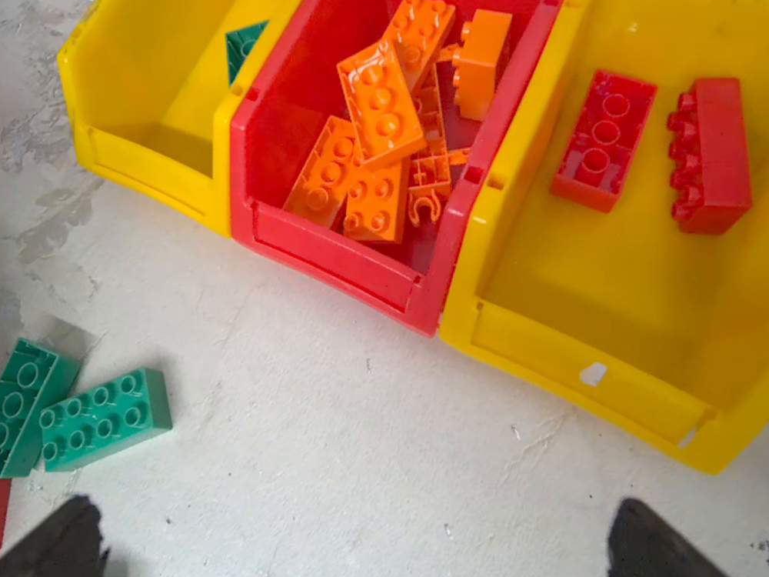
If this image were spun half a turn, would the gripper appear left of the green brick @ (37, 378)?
Yes

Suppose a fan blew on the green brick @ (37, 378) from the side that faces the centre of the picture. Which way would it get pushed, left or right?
Left

